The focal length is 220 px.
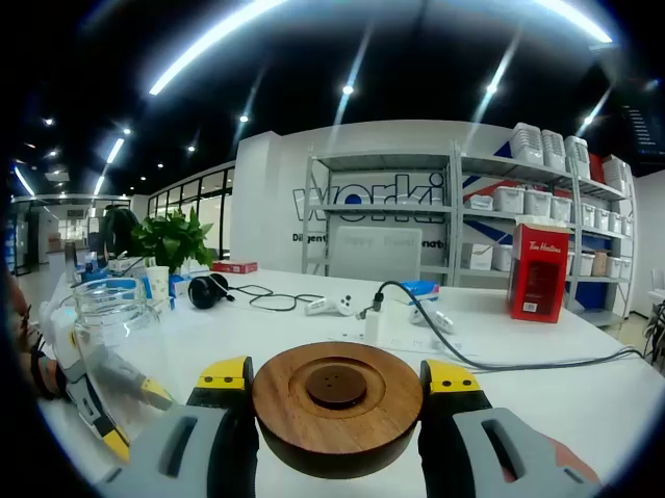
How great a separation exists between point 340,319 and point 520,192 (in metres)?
2.027

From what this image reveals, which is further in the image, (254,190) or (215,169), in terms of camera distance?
(215,169)

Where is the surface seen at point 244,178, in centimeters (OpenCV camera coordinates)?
(-134.6, -107.6, 306.1)

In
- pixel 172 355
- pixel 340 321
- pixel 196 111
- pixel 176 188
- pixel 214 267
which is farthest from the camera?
pixel 176 188

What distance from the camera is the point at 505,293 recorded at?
69.0cm

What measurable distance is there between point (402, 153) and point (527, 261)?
179.3cm

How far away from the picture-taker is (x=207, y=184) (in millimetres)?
4188

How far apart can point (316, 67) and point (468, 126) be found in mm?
1929

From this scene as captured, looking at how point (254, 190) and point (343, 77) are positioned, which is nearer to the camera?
point (343, 77)

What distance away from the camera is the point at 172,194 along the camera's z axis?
4777mm

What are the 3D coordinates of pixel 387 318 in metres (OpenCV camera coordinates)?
(0.136, 0.172, 0.518)

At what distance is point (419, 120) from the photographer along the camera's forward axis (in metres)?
2.304

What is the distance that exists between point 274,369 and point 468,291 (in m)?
0.893

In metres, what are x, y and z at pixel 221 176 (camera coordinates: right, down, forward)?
(-2.323, -1.522, 4.029)

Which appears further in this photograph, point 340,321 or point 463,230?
point 463,230

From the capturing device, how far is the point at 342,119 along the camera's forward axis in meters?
2.646

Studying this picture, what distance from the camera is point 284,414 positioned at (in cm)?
6.2

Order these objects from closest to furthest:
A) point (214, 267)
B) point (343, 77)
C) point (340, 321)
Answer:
point (340, 321) < point (214, 267) < point (343, 77)

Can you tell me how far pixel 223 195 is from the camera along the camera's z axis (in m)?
3.995

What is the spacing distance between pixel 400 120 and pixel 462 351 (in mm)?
2845

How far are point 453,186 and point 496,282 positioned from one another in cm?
114.2

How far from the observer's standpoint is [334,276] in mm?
1115

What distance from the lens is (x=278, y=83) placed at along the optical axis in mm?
2004
